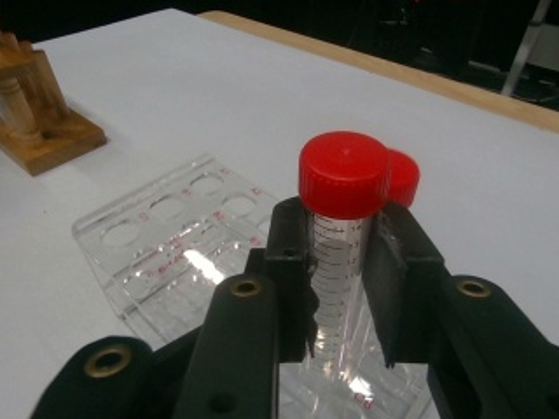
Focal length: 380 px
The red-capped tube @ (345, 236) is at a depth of 8.6 cm.
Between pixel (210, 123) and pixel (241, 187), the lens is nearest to pixel (241, 187).
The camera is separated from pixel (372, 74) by 46.2 cm.
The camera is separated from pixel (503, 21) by 178.0 cm.
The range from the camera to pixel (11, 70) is 27.0 cm.
